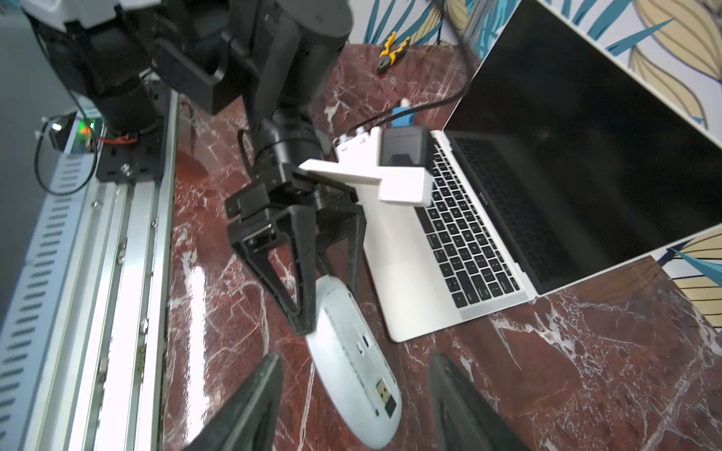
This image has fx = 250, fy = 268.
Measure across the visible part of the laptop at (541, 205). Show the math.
Actual size ≈ 30.6 cm
Edges: (484, 60), (572, 284)
Apparent size = sqrt((572 - 484)^2 + (284 - 60)^2) = 241 px
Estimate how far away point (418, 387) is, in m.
0.274
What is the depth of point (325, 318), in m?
0.174
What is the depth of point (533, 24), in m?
0.303
